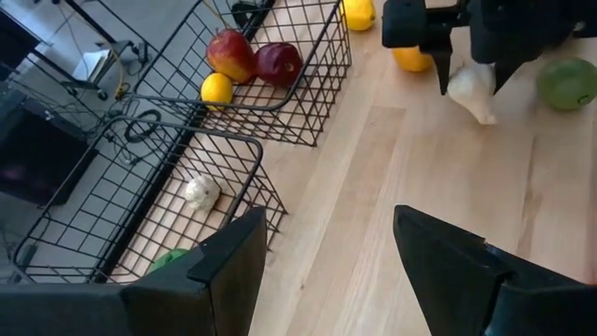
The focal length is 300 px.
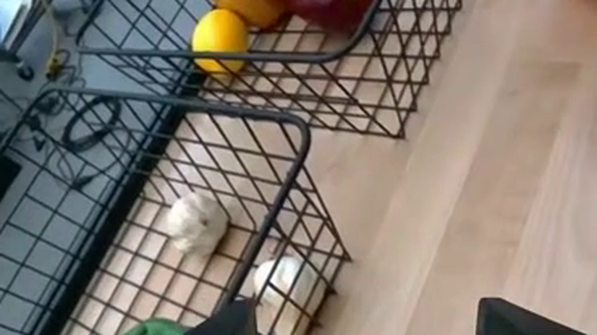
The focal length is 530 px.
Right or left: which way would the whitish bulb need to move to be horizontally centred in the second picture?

Right

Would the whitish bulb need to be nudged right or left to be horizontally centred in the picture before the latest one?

Left

